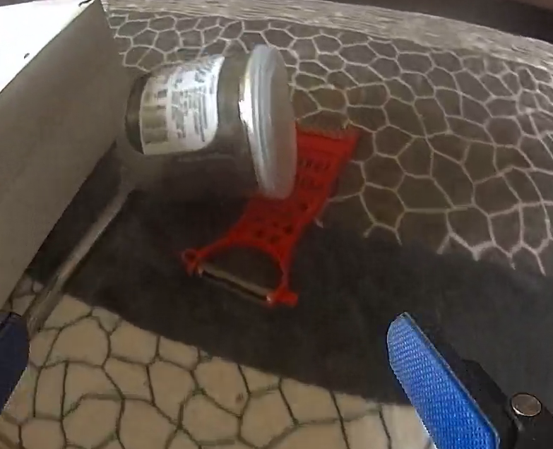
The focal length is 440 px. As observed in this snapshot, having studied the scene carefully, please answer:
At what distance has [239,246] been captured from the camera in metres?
0.257

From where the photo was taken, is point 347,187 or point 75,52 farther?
point 347,187

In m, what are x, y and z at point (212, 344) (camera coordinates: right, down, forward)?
(-0.032, 0.063, 0.221)

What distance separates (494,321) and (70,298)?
24.5 centimetres

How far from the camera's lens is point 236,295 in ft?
0.783

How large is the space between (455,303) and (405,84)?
199 millimetres

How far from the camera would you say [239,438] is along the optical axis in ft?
0.628

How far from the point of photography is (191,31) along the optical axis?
0.410 m

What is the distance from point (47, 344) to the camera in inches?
8.52

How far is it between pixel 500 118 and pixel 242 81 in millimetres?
235

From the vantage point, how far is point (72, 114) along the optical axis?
241mm

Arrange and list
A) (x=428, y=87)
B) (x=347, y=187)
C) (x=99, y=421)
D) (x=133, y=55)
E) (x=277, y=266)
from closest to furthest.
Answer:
(x=99, y=421), (x=277, y=266), (x=347, y=187), (x=428, y=87), (x=133, y=55)

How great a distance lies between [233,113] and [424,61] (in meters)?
0.248

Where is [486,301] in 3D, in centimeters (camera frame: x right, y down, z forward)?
(12.3, 4.6, 23.0)

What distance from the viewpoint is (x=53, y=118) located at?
0.225m

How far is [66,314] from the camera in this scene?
0.748 ft

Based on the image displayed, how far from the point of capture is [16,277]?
0.227 metres

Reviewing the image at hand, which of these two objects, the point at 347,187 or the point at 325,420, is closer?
the point at 325,420

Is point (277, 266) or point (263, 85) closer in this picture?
point (263, 85)

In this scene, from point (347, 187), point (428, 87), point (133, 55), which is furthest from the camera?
point (133, 55)

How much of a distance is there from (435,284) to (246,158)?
130 millimetres

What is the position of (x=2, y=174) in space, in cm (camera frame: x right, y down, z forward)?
(-14.3, -2.4, 19.5)

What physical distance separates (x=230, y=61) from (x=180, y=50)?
0.205 m
